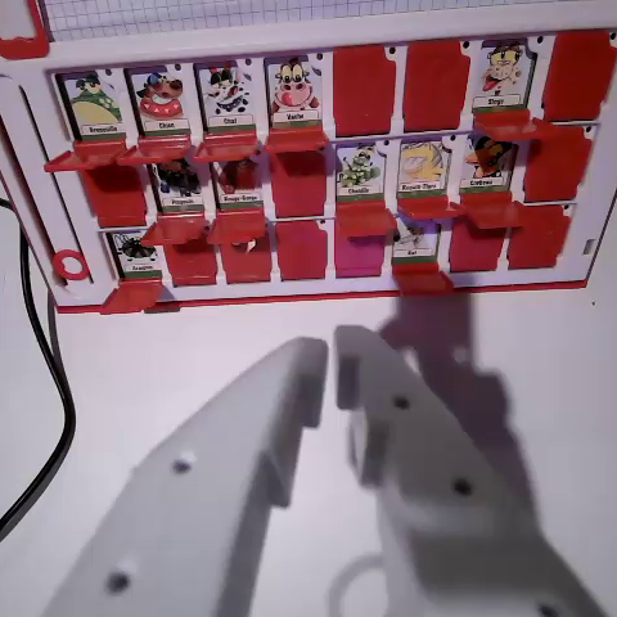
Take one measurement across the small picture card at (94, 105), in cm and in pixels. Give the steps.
True span ≈ 2.6 cm
Opposite edges: (68, 112), (118, 99)
Apparent span = √((118 − 68)² + (112 − 99)²) = 52 px
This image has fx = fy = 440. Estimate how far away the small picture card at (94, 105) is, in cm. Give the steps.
Depth = focal length × true span / apparent span = 440 × 2.6 / 52 = 22.0 cm
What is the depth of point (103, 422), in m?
0.26
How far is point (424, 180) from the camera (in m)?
0.22
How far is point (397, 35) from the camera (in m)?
0.19
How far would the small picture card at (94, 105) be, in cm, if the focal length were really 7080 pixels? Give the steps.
Depth = focal length × true span / apparent span = 7080 × 2.6 / 52 = 354.0 cm
